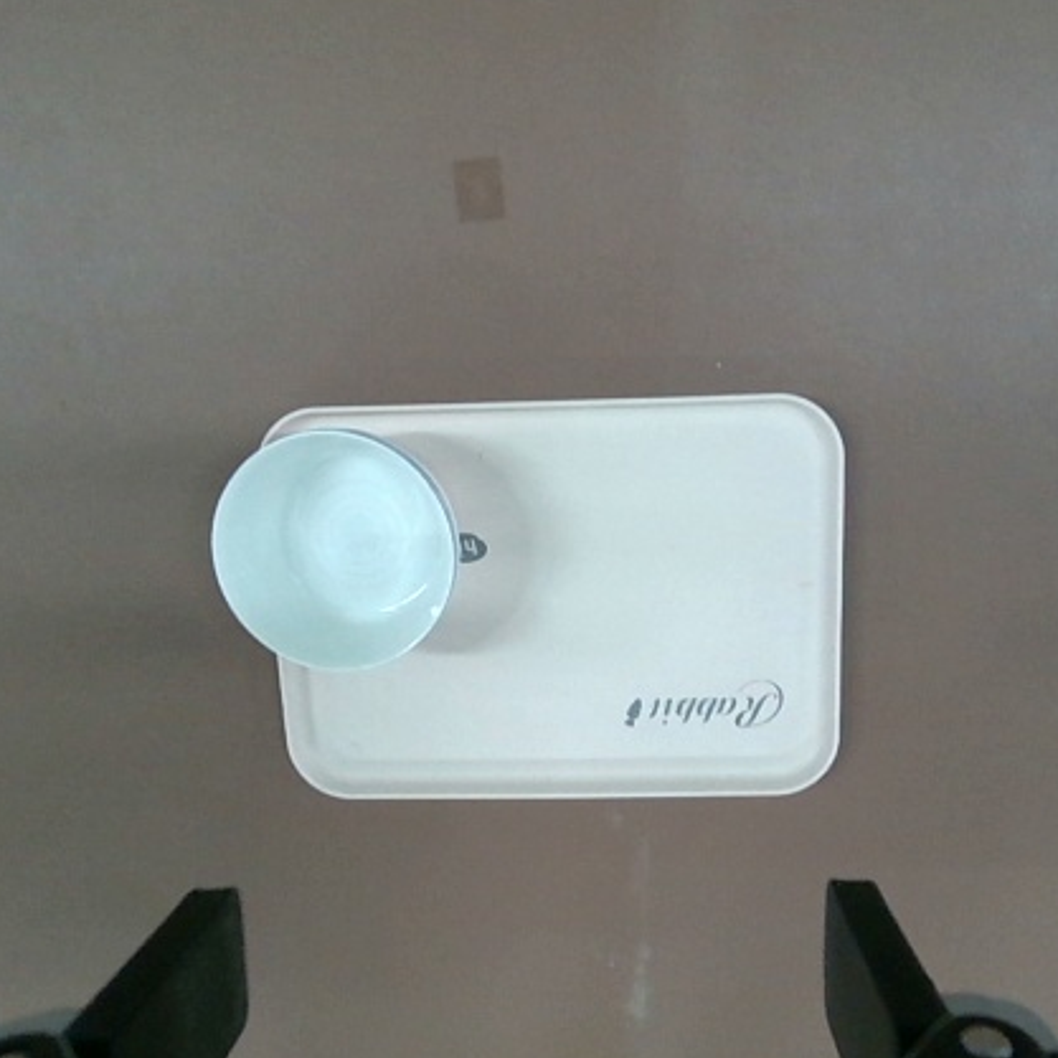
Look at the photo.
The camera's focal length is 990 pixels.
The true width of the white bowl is 12 cm.
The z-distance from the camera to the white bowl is 52 cm.
